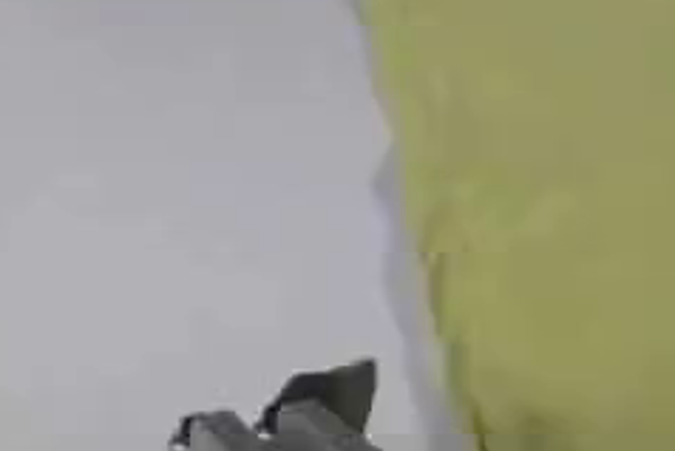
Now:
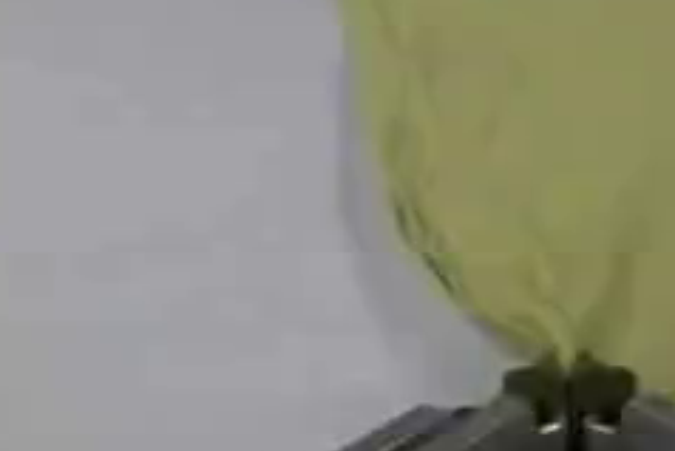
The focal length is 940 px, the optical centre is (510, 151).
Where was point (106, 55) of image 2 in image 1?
[168, 171]
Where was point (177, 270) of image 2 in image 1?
[246, 381]
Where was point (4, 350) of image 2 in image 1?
out of view
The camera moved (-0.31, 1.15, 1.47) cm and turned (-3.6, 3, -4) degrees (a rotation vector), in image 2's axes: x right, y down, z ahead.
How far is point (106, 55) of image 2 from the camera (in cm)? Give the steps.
In image 1: (168, 171)
Lens distortion: small
Without the rotation = (168, 171) rotated by (3.6, -3, 4) degrees = (112, 86)
Disparity in y = 86 − 55 = 31 px
Pixels from centre = 86 − 151 = -65 px
Depth = (focal length × move down − pixels from centre × move ahead) / disparity = (940 × 1.15 − (-65) × 1.47) / 31 = (1081 − (-95.55)) / 31 = 1176.55 / 31 = 38.0 cm
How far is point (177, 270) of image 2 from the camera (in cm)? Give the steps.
In image 1: (246, 381)
Lens distortion: small
Without the rotation = (246, 381) rotated by (3.6, -3, 4) degrees = (182, 302)
Disparity in y = 302 − 270 = 32 px
Pixels from centre = 302 − 151 = 151 px
Depth = (focal length × move down − pixels from centre × move ahead) / disparity = (940 × 1.15 − 151 × 1.47) / 32 = (1081 − 221.97) / 32 = 859.03 / 32 = 26.8 cm
